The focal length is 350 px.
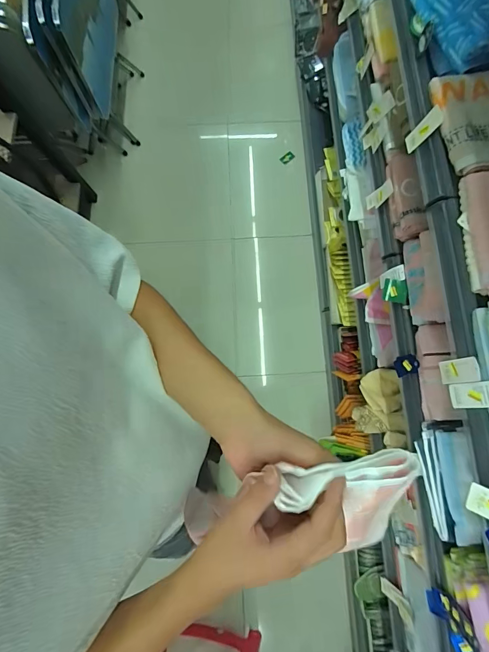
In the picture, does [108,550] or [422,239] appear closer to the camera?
[108,550]

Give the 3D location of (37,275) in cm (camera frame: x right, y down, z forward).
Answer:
(-13.3, -3.4, 24.1)

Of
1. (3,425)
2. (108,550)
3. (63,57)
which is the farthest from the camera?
(63,57)

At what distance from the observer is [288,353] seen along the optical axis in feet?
5.36

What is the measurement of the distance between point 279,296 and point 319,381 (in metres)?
0.46

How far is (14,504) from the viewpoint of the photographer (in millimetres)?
215

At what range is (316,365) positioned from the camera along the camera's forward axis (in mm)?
1548

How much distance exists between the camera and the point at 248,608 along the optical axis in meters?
1.72

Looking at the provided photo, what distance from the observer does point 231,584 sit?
30.6 cm

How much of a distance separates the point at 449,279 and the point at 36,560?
60.9 cm

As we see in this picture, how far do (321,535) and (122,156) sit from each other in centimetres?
195.5

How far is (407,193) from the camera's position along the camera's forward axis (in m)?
0.74

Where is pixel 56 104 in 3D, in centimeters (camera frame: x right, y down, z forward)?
(-67.6, -81.6, 130.2)

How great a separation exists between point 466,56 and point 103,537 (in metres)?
0.81

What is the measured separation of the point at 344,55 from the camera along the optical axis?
3.935 feet

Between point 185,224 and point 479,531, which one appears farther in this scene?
point 185,224

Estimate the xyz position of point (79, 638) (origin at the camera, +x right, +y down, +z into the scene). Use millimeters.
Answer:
(-117, 225, 281)

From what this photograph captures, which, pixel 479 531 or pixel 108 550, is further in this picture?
pixel 479 531

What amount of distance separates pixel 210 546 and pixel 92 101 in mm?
1572

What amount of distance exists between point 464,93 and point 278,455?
2.113ft

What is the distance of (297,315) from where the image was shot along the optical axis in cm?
166.2

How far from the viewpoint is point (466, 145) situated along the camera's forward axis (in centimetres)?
51.9

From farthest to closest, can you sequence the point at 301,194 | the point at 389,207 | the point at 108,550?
the point at 301,194, the point at 389,207, the point at 108,550
